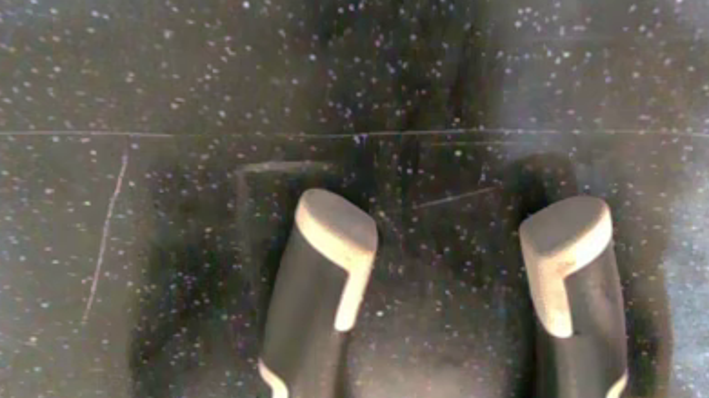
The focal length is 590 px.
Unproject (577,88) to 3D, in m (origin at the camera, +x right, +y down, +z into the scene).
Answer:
(0.033, -0.016, 0.086)

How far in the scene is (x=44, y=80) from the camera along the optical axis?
88 millimetres

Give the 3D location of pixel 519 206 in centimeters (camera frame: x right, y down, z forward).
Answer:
(2.6, 0.1, 9.1)

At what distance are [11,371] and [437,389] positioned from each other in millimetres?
72

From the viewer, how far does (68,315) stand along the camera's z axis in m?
0.098

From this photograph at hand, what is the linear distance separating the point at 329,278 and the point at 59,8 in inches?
2.11

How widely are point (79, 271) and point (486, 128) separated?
6.8 cm

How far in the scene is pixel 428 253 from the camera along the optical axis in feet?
0.307

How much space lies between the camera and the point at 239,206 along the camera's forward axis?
9.2cm

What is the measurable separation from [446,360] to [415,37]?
0.173 feet

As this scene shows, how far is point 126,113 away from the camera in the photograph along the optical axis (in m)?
0.089

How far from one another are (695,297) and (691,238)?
0.41 inches

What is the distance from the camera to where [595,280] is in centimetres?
7.8

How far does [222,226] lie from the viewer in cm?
9.3

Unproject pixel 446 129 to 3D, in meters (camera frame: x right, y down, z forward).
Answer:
(0.014, -0.010, 0.088)

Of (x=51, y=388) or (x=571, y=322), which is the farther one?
(x=51, y=388)

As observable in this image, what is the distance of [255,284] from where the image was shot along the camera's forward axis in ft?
0.314

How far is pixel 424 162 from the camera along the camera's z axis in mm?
90

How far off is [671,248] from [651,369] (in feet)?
0.074
